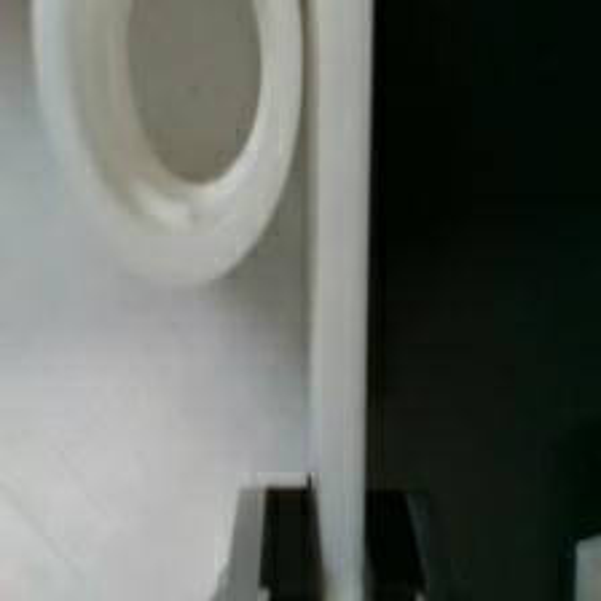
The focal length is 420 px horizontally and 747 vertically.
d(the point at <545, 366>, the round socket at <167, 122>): 9.4 centimeters.
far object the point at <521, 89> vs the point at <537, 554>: The point at <537, 554>.
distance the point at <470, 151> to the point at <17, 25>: 9.7 centimeters.
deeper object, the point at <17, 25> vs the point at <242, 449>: The point at <242, 449>.
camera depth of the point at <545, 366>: 10.1 centimeters.
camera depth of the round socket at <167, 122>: 9.5 centimeters.
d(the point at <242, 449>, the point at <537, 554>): 7.8 centimeters.
